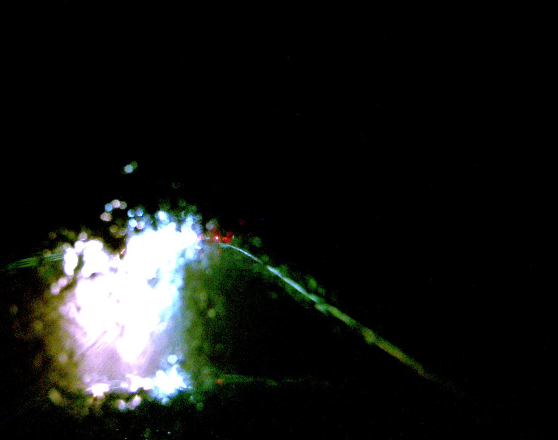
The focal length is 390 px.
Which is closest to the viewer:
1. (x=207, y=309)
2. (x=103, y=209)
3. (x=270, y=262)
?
(x=207, y=309)

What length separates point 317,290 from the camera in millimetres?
8944

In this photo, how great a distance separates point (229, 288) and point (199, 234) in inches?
595

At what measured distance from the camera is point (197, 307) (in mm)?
7688

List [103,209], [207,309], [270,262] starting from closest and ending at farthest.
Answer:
[207,309]
[270,262]
[103,209]

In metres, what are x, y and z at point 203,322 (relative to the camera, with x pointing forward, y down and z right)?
(6.49, 1.73, -1.27)

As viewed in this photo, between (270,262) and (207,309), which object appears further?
(270,262)

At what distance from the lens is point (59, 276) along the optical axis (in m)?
12.7

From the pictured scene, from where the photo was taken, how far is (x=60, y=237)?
12620 mm

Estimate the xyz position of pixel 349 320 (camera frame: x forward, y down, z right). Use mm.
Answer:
(6627, 1625, 1131)

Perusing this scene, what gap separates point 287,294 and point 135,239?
22.9 feet

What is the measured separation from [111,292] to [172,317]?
8.01 meters

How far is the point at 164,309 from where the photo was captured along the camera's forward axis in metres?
7.39

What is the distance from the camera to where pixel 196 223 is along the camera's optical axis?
24.6 metres

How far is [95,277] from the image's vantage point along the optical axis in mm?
12962

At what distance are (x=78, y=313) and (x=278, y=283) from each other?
5.63 meters

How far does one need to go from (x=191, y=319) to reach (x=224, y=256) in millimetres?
18414

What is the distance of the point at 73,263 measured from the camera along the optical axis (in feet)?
52.9

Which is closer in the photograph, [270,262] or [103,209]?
[270,262]

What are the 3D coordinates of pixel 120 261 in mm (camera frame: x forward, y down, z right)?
(13530, 1514, -5755)

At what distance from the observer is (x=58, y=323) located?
245 inches

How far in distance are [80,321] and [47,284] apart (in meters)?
5.96
